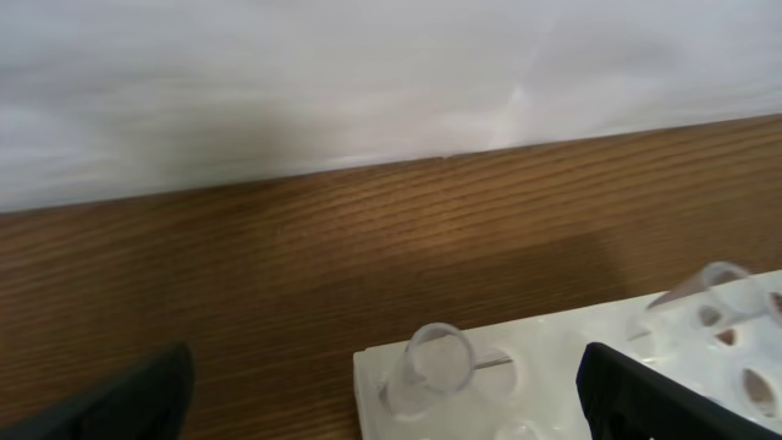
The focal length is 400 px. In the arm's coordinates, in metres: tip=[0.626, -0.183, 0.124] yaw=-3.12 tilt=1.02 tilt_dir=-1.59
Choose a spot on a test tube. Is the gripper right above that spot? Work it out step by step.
Test tube: at (433, 372)
Spot straight below the gripper: (377, 389)
Error right in the image ≈ 0.018 m
Error up in the image ≈ 0.006 m
Image right, in the arm's axes = (cos(yaw), sin(yaw)) = (cos(-3.12), sin(-3.12)) = (-1.000, -0.022)
Image up, in the arm's axes = (-sin(yaw), cos(yaw)) = (0.022, -1.000)
Move = error right × image right + error up × image up = 0.018 × (-1.000, -0.022) + 0.006 × (0.022, -1.000) = (-0.018, -0.006) m
New position = tip + move = (0.626, -0.183) + (-0.018, -0.006) = (0.608, -0.189) m
Distance to move = √((-0.018)² + (-0.006)²) = 0.019 m
Lined up (within 0.02 m)? 0.019 < 0.02, so yes
